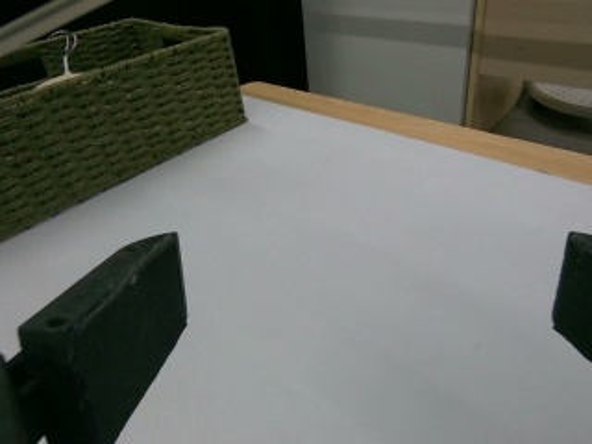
Please tell me the depth of the spot at <361, 52> as seen from the camera. (Unit: cm) Answer: 160.0 centimetres.
When you look at this picture and think about how far things are from the camera, which would you say is nearer, the spot at <317, 86> or the basket at <98, 102>? Answer: The basket at <98, 102>.
Quick one: the spot at <91, 332> or the spot at <446, 289>, which is farther out from the camera? Answer: The spot at <446, 289>.
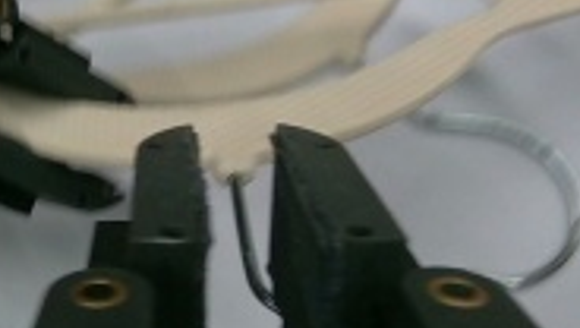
Please tell me the depth of the metal hook at <575, 197> as seen from the camera. (Unit: cm) Answer: 18.4 centimetres.
When you look at this picture and think about how far things are from the camera, which would you say is nearer, the spot at <370, 222> or the spot at <58, 80>? Answer: The spot at <370, 222>.
Quick one: the spot at <474, 99> or the spot at <351, 313>, which is farther out from the camera? Answer: The spot at <474, 99>.
